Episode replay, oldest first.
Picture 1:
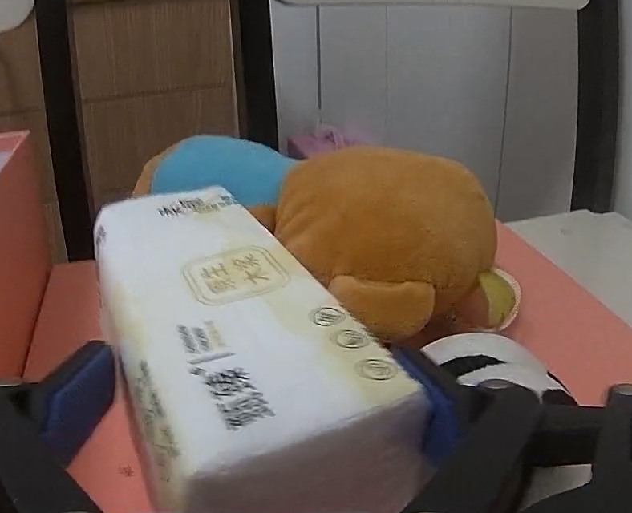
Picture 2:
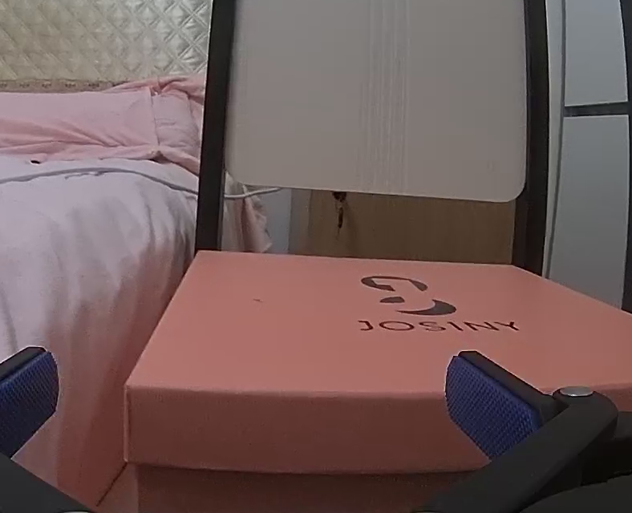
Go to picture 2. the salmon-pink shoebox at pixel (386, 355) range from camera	25.2 cm.
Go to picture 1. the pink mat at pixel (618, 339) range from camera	28.1 cm.
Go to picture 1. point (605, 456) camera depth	7.9 cm.
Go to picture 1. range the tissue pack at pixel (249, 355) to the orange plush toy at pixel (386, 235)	13.3 cm.
